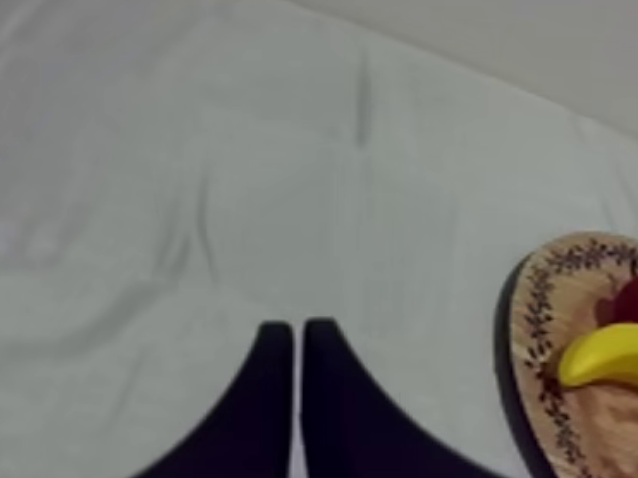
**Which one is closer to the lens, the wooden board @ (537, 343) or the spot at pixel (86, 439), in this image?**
the spot at pixel (86, 439)

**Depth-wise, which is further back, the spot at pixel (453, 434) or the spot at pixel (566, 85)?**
the spot at pixel (566, 85)

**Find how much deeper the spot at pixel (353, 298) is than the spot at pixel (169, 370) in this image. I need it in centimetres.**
7.2 cm

